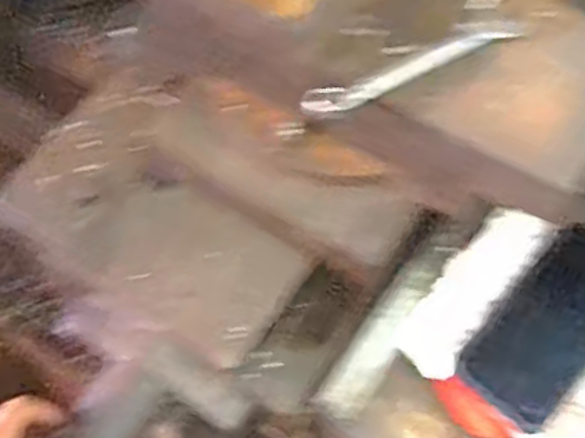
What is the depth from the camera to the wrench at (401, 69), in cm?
53.2
